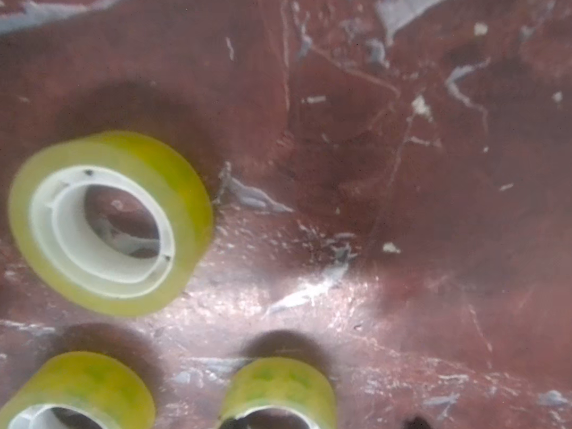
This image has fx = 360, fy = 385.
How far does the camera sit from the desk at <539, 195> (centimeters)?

10.0

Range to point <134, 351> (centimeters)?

13.3

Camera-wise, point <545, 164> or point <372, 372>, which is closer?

point <545, 164>

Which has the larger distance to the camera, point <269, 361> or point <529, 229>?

point <269, 361>

